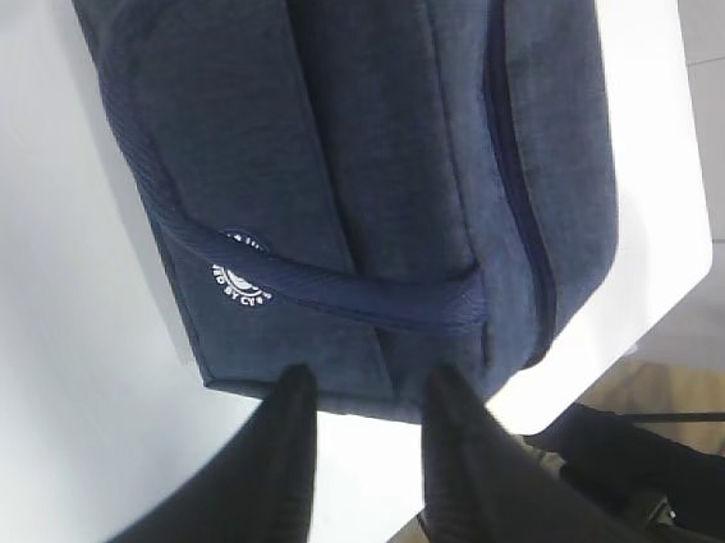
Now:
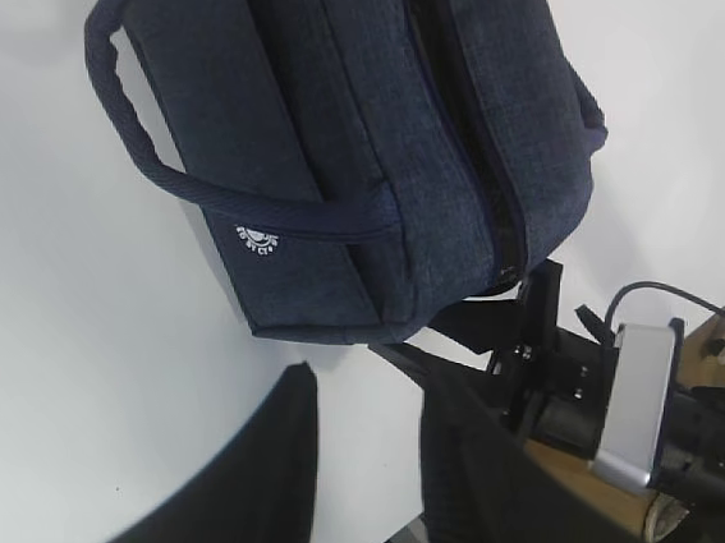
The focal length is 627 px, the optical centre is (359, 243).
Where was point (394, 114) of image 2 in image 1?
[476, 185]
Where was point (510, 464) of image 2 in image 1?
on the gripper
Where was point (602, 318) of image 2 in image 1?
hidden
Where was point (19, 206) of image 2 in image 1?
out of view
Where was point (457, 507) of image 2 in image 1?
on the gripper
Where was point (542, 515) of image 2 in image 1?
on the gripper
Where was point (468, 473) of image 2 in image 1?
on the gripper
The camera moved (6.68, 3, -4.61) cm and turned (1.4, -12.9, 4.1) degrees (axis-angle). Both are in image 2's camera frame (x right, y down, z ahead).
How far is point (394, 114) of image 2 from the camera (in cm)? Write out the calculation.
In image 1: (476, 185)
Lens distortion: small
Without the rotation = (476, 185) rotated by (-1.4, 12.9, -4.1) degrees = (626, 183)
Parallax in x = 626 − 394 = 232 px
Pixels from centre = 626 − 359 = 267 px
Depth = (focal length × move right − pixels from centre × move ahead) ÷ parallax = (627 × 6.68 − 267 × (-4.61)) ÷ 232 = (4188.36 − (-1230.87)) ÷ 232 = 5419.23 ÷ 232 = 23.4 cm
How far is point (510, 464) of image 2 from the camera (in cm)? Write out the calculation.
In image 1: it moves with the camera, so can't triangulate
Depth ≈ 8.3 cm
